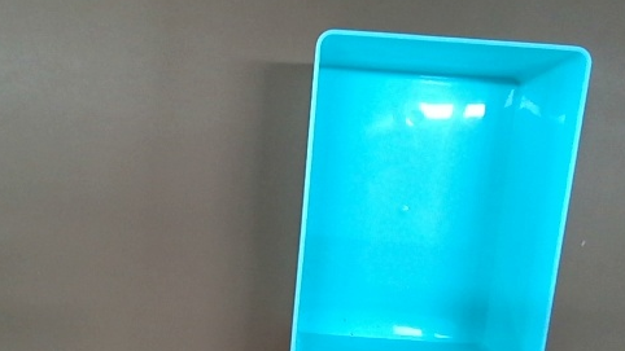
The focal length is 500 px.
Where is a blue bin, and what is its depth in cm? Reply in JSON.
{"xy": [445, 137], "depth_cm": 54.7}
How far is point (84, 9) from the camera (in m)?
0.534
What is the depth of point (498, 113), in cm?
54.3
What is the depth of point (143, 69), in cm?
54.2
